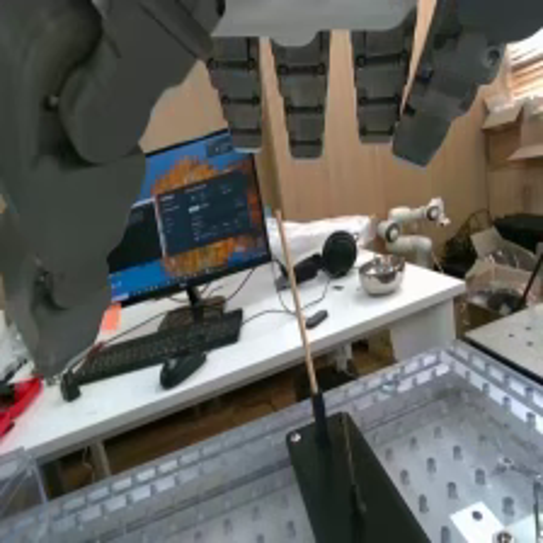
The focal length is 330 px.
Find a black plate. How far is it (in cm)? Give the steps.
Pixel: (357, 486)
Opposite edges: (308, 520), (383, 471)
Size in pixels = √((383 - 308)² + (520 - 471)²) = 90 px
True size ≈ 6.9 cm
Distance = focal length · true size / size in pixels = 330 · 6.9 / 90 = 25.3 cm
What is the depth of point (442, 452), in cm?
28.2
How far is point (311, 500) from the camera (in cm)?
26.3
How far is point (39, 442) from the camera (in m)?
0.617
